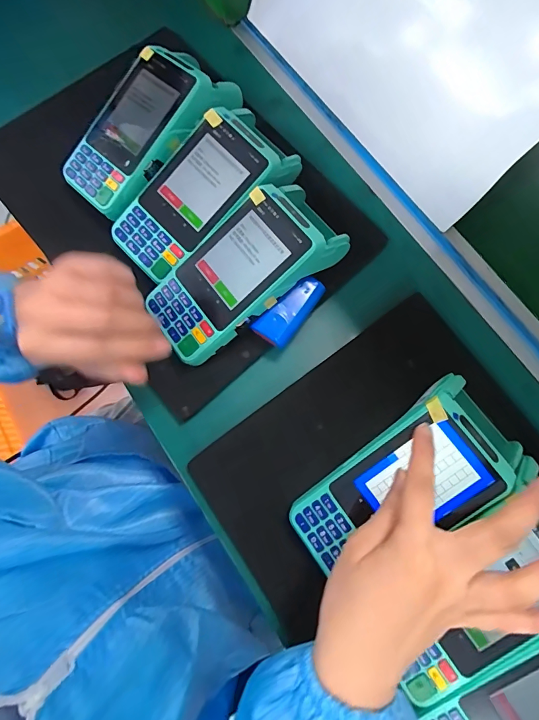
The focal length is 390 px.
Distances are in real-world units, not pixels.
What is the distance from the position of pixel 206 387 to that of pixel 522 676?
0.944 ft

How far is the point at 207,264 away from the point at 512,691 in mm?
357

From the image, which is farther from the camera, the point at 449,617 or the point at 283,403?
the point at 283,403

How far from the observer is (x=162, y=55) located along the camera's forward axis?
317 millimetres

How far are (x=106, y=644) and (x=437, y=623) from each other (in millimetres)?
205

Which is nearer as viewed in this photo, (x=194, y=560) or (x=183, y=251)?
(x=183, y=251)

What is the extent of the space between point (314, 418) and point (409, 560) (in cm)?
12.9

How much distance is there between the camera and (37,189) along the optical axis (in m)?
0.414

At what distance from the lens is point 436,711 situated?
0.897 feet

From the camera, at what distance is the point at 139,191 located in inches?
12.81

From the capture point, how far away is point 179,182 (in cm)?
31.8

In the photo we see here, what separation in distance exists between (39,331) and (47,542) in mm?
138

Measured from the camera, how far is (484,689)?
0.868ft

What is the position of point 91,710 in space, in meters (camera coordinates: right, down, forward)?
(-0.096, 0.188, 0.239)

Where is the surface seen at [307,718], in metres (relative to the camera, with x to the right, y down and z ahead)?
(0.021, 0.186, 0.224)

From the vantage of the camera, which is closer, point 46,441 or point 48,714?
point 48,714

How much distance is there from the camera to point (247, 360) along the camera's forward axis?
339 millimetres

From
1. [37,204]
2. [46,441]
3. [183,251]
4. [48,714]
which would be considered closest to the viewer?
[48,714]

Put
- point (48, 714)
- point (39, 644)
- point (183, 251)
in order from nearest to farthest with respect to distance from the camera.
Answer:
1. point (48, 714)
2. point (39, 644)
3. point (183, 251)

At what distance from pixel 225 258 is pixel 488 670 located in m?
0.334

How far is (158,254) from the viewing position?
32.8 cm

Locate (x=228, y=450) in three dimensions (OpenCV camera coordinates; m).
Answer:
(-0.033, 0.072, 0.331)

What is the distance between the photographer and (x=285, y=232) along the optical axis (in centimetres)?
29.1
